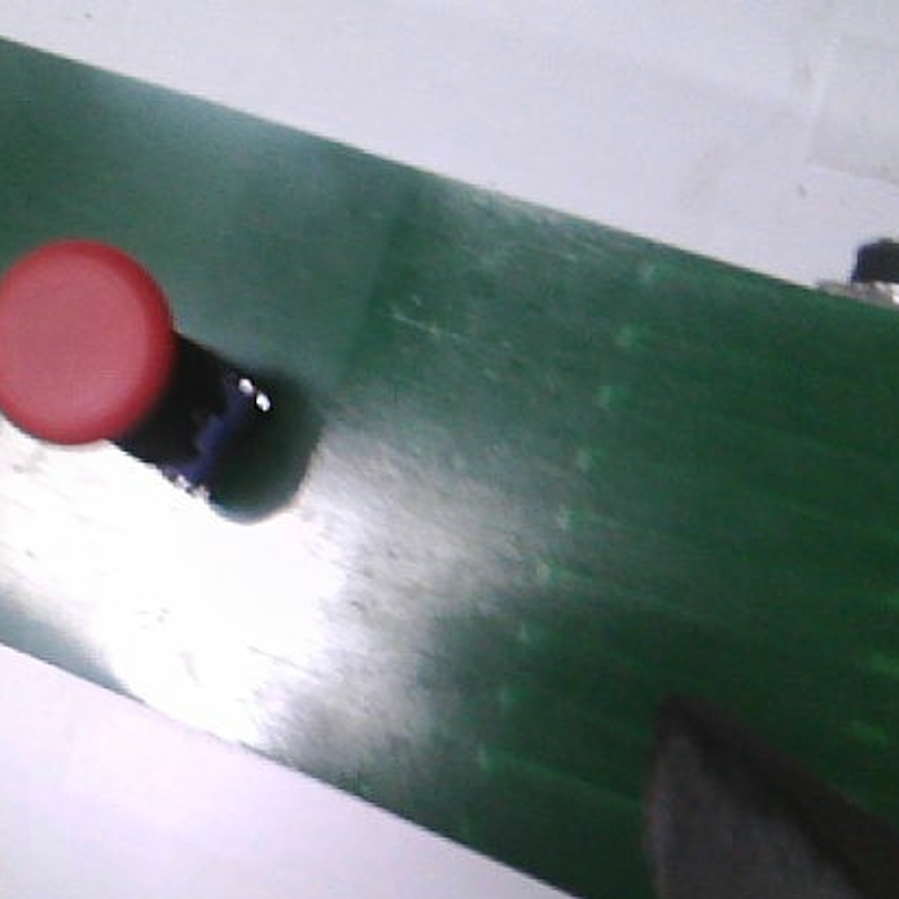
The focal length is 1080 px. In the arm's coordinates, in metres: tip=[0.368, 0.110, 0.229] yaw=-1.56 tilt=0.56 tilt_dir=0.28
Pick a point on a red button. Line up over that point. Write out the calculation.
Red button: pixel (75, 319)
Spot straight below the gripper: (427, 742)
Offset right in the image ≈ -0.050 m
Offset up in the image ≈ 0.075 m
Image right, in the arm's axes = (cos(yaw), sin(yaw)) = (cos(-1.56), sin(-1.56)) = (0.011, -1.000)
Image up, in the arm's axes = (-sin(yaw), cos(yaw)) = (1.000, 0.011)
Move = offset right × image right + offset up × image up = -0.050 × (0.011, -1.000) + 0.075 × (1.000, 0.011) = (0.074, 0.051) m
New position = tip + move = (0.368, 0.110) + (0.074, 0.051) = (0.442, 0.161) m
Length of the move = √(0.074² + 0.051²) = 0.090 m
Lined up to begin with (within 0.02 m)? 0.090 ≥ 0.02, so no
